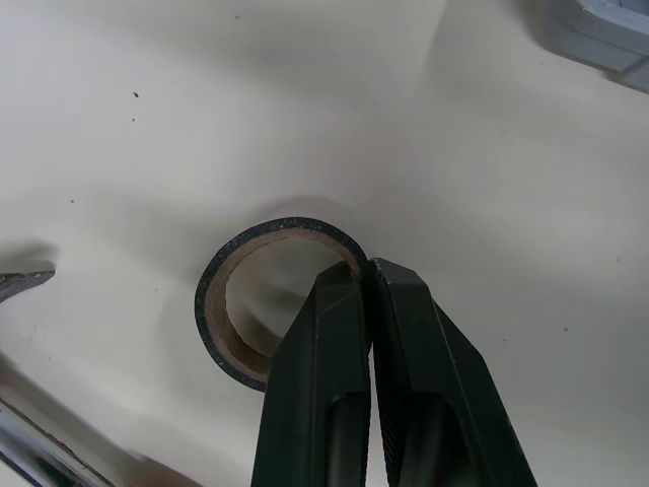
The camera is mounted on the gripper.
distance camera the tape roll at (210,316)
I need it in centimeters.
I'd say 9.2 cm.
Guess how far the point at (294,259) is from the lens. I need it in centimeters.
Around 10.1 cm.
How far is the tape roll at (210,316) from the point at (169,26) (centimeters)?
I get 7.8 cm.
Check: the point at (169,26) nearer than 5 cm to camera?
No.
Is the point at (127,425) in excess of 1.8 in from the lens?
Yes.
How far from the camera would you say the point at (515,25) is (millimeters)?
It's about 98 mm away.
